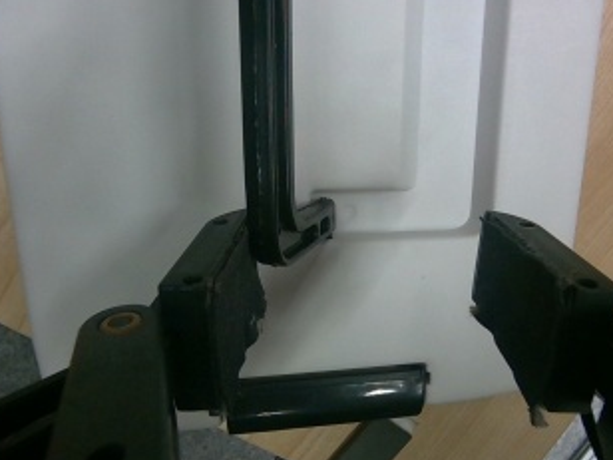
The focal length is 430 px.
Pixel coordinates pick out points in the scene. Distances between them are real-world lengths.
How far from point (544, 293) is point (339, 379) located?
83 millimetres

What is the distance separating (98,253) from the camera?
0.130 metres

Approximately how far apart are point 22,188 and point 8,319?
5.5 cm

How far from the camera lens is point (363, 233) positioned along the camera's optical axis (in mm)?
138

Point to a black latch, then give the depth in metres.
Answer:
(323, 399), 0.140 metres

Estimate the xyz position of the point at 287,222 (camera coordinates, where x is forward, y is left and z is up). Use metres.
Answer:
(0.086, 0.004, 0.002)

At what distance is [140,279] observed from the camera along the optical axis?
0.434ft

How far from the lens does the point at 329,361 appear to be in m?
0.142

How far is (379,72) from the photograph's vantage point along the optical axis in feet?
0.425

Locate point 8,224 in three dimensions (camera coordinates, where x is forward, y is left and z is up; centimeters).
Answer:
(14.5, 9.7, 0.2)

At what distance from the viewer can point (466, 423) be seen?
18.0 centimetres

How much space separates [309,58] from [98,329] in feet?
0.309

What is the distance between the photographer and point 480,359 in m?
0.145

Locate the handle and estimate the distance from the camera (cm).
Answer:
(263,110), 7.5 cm

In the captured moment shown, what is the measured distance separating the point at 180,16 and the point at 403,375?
0.420 ft

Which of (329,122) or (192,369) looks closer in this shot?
(192,369)

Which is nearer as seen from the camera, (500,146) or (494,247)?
(494,247)

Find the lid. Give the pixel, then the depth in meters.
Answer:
[106,140], 0.124 meters

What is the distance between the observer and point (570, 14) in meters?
0.128
